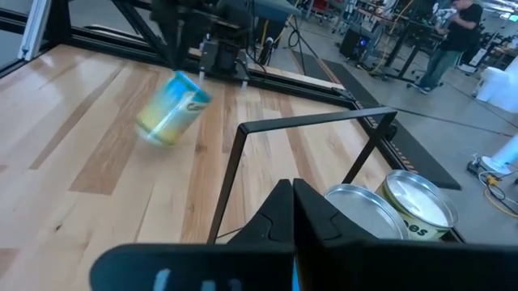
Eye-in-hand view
the can located at (x=179, y=102) len: 10.2 cm
width of the can located at (x=179, y=102) in scene: 6.2 cm
the can located at (x=179, y=102) z distance from camera: 35.4 cm
